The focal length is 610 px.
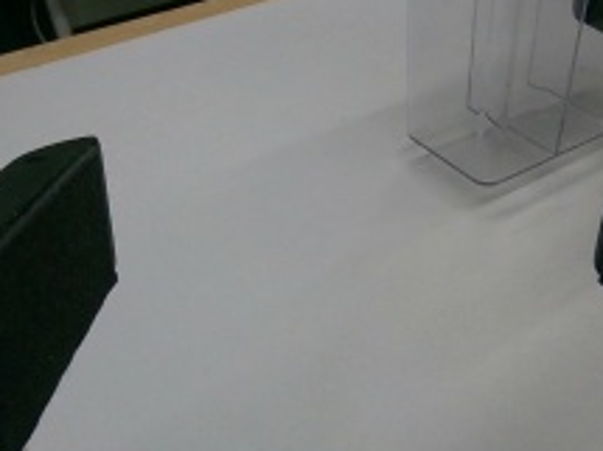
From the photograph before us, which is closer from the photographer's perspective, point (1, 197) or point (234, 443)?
point (1, 197)

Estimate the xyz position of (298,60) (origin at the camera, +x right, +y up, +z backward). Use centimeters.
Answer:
(-0.2, 11.6, -42.3)

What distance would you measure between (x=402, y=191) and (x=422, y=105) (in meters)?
0.044

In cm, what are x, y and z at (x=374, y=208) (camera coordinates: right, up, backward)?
(3.4, 0.8, -28.5)

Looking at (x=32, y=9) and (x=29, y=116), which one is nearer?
(x=29, y=116)

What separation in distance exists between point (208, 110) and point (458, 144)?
0.163m

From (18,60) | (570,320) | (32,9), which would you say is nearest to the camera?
(570,320)

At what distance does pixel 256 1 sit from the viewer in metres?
0.572

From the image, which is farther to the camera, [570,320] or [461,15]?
[461,15]

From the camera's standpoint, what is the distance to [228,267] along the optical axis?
0.263m

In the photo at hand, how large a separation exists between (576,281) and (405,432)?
0.097m

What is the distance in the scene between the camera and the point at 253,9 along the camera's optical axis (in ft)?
1.687

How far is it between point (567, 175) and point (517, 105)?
0.194ft

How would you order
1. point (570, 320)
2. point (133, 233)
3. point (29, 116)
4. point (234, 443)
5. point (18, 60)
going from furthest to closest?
point (18, 60)
point (29, 116)
point (133, 233)
point (570, 320)
point (234, 443)

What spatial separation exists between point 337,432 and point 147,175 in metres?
0.185

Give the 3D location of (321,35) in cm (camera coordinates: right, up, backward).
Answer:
(1.5, 14.5, -45.6)

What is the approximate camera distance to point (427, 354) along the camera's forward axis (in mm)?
217

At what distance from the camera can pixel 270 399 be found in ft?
0.687

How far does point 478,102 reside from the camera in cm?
26.2

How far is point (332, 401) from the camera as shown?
8.13 inches

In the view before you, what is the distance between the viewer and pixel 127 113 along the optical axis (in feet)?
1.261

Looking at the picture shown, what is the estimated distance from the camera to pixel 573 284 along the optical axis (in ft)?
0.775

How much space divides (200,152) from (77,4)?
1613 mm
